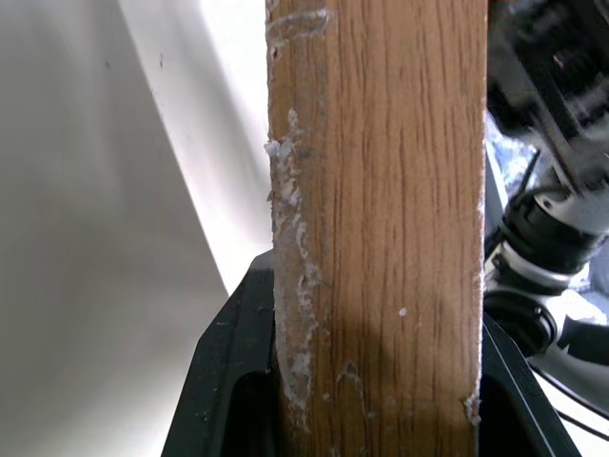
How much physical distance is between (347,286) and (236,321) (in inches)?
1.00

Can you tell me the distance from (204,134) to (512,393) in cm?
18.5

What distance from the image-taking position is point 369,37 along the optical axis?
58 millimetres

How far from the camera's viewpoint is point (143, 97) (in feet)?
0.544

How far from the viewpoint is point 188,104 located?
197 millimetres

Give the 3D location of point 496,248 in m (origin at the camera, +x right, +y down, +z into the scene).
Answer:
(0.148, 0.015, 0.287)

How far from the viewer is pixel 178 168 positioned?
176 millimetres

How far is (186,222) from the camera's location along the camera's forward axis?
0.170 meters

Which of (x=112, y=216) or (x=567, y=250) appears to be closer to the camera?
(x=112, y=216)

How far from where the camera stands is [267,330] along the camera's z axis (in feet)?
0.227

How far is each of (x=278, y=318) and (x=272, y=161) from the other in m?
0.025

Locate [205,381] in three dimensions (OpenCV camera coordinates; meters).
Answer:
(-0.016, 0.025, 0.061)

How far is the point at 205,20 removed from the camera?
236mm

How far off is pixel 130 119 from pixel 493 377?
0.514 ft

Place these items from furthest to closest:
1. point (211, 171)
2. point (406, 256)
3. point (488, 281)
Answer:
point (488, 281) > point (211, 171) > point (406, 256)

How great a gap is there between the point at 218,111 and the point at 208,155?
0.037 meters

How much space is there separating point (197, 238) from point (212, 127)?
75mm

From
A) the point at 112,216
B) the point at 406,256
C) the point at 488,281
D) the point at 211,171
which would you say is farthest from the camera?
the point at 488,281

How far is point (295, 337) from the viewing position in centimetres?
5.9

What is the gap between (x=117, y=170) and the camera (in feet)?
0.464

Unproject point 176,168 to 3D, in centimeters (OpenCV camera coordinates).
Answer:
(-6.0, -2.9, 17.4)

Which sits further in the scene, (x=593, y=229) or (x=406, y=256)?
(x=593, y=229)
